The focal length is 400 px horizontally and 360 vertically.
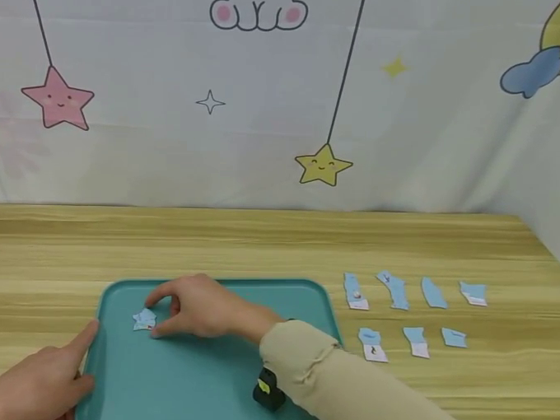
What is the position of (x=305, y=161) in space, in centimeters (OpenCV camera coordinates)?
(3.9, -8.5, 66.3)

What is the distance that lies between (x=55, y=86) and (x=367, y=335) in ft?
1.841

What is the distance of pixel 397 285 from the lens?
60.5 centimetres

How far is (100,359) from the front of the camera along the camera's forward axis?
1.440 feet

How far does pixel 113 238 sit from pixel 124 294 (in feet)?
0.415

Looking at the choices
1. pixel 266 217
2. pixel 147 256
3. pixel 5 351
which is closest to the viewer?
pixel 5 351

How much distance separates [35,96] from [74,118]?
0.062 meters

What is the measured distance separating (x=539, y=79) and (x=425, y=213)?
0.264 m

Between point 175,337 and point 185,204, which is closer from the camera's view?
point 175,337

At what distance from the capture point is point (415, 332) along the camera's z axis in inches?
21.44

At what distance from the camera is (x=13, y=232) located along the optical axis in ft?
1.897

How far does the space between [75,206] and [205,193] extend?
23.0cm

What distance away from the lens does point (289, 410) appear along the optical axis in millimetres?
422

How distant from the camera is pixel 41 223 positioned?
1.970ft

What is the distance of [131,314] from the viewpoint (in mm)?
491

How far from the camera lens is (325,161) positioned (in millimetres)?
662

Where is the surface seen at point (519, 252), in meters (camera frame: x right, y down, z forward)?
(0.368, 0.076, 0.698)

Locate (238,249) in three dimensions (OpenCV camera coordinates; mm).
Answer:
(-65, 67, 613)

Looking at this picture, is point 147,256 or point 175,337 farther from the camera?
point 147,256

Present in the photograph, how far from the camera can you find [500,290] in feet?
2.078

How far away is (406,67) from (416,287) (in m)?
0.331

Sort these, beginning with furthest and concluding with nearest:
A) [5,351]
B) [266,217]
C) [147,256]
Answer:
[266,217]
[147,256]
[5,351]

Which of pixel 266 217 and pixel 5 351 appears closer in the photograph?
pixel 5 351
